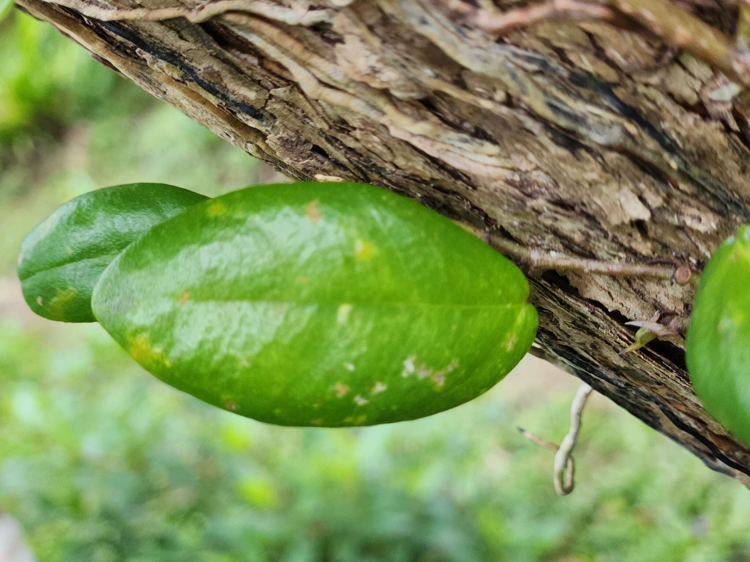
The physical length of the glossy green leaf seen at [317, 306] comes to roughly 6.8 cm.
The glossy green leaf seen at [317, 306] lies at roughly 13.1 cm from the camera.
